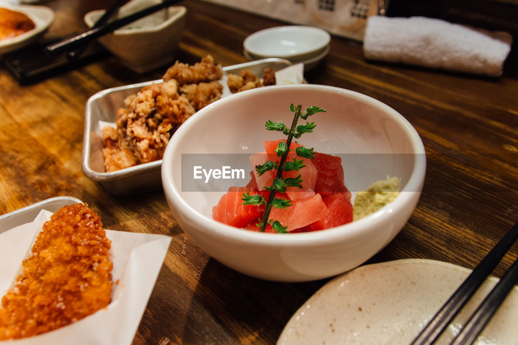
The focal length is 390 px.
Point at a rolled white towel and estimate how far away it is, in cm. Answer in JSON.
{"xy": [436, 45], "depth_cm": 36.6}
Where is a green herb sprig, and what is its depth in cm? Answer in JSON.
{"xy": [284, 166], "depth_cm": 19.1}
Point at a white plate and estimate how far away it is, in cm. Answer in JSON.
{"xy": [287, 42], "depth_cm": 43.7}
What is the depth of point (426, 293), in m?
0.173
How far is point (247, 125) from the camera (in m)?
0.236
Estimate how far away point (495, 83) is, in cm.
35.7
